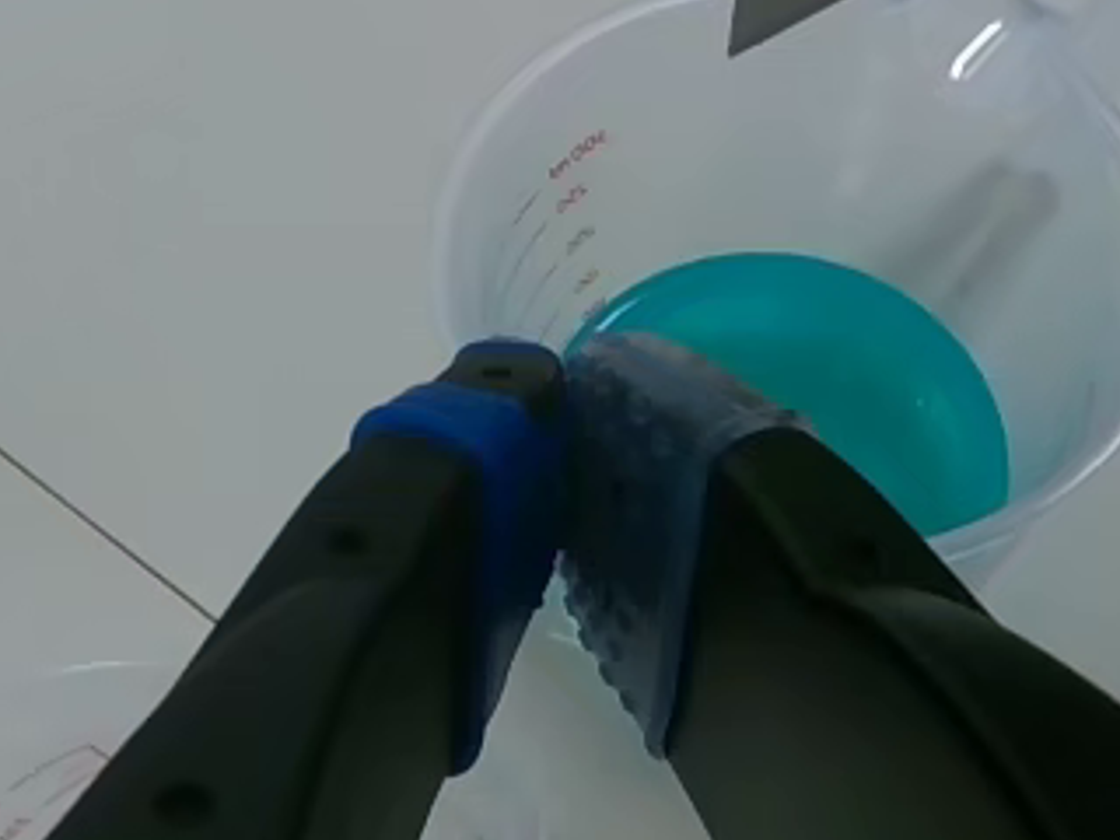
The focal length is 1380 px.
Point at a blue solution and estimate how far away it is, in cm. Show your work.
Location: (820, 334)
Opposite edges: (654, 277), (1005, 460)
Apparent span = sqrt((1005 - 654)^2 + (460 - 277)^2) = 396 px
Actual span: about 6.8 cm
Depth = focal length * actual span / apparent span = 1380 * 6.8 / 396 = 23.7 cm
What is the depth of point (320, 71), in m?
0.331
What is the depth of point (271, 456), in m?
0.280
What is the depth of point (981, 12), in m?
0.218
